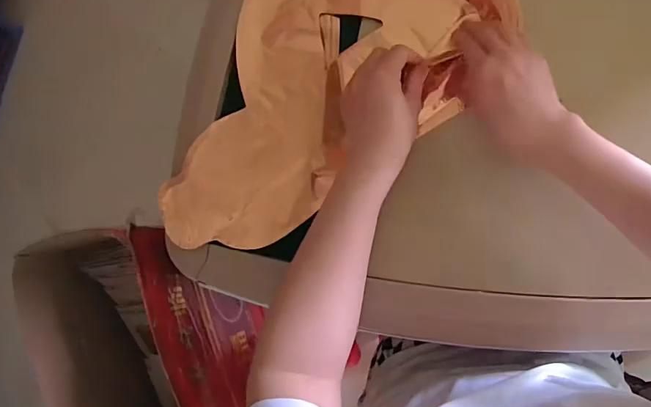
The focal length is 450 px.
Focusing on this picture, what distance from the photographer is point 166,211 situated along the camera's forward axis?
466 millimetres

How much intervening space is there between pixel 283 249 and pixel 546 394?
294mm

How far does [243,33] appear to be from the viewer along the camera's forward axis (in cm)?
47.0

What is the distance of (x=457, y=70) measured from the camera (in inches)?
16.62

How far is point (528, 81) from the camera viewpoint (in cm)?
33.7

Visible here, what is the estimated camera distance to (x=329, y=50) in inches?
18.00

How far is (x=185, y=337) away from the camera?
0.545 meters

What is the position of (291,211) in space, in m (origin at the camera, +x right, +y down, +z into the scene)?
(-0.034, 0.008, 0.452)

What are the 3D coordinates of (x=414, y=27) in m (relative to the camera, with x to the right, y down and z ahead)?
(0.085, -0.176, 0.421)

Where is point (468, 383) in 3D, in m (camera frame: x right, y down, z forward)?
(0.131, 0.191, 0.424)

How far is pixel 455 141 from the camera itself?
0.401 m

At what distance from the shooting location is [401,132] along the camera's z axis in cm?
38.0

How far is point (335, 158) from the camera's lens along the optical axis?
45.3cm
